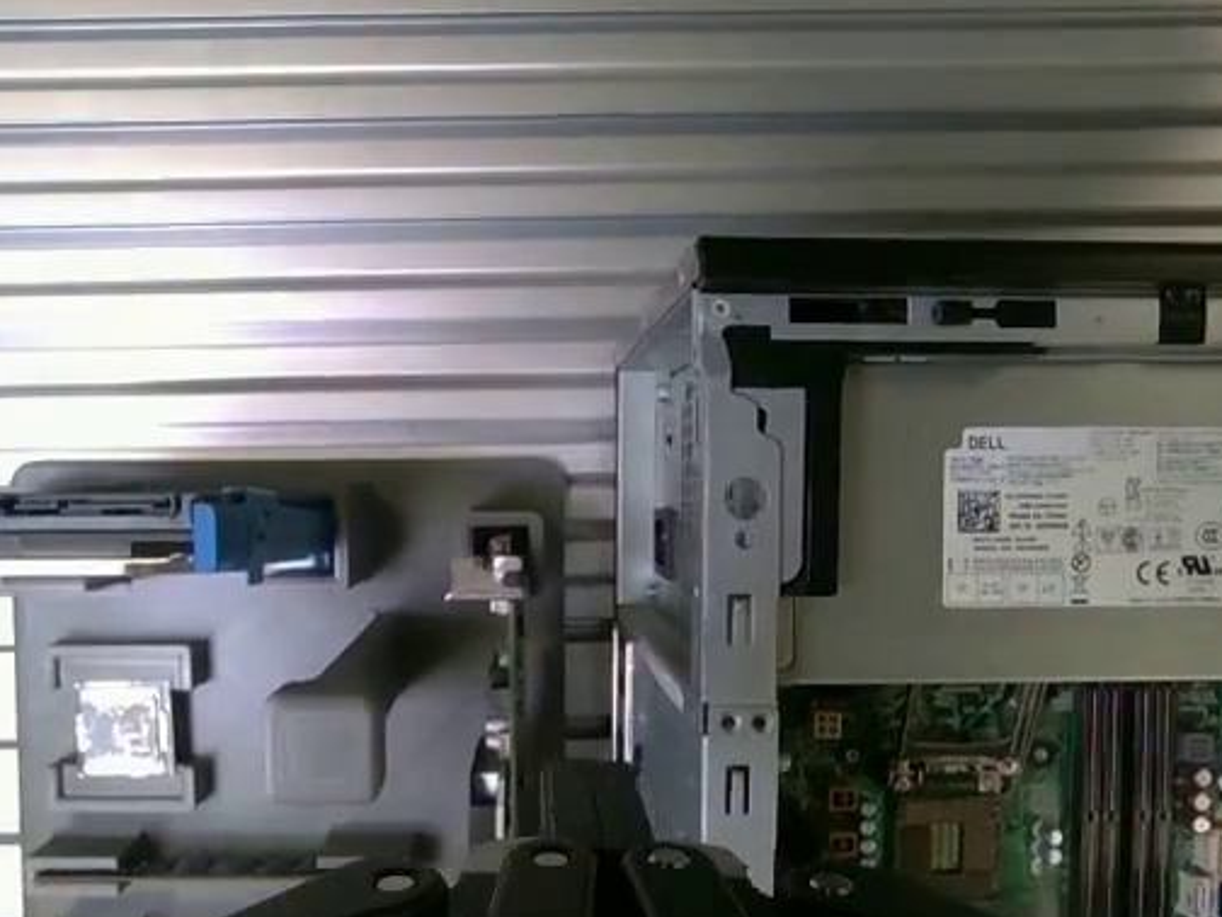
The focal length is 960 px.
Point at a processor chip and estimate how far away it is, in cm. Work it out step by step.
Pixel: (122, 714)
Edge pixels: (126, 682), (126, 777)
Span in the image = 777 - 682 = 95 px
Physical span ~ 3.6 cm
Depth = focal length * physical span / span in the image = 960 * 3.6 / 95 = 36.4 cm
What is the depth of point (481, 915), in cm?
10.8
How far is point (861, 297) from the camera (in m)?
0.212
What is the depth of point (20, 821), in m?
0.378
